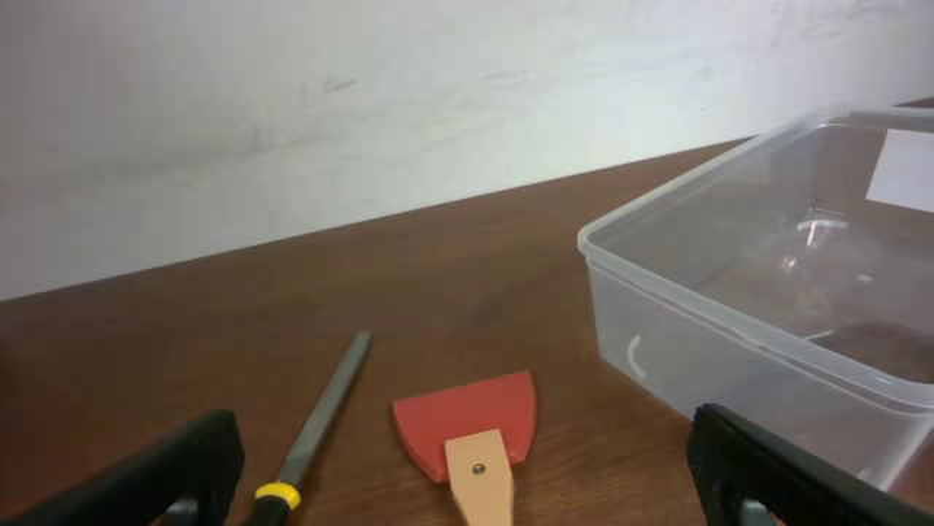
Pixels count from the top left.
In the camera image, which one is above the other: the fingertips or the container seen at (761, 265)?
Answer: The container seen at (761, 265).
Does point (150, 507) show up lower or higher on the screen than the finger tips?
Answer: Lower.
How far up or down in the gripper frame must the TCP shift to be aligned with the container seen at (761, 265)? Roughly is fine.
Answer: Down by 104 mm.
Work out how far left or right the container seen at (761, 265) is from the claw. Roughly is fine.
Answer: Right by 247 mm.
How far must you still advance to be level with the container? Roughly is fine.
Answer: 286 mm.
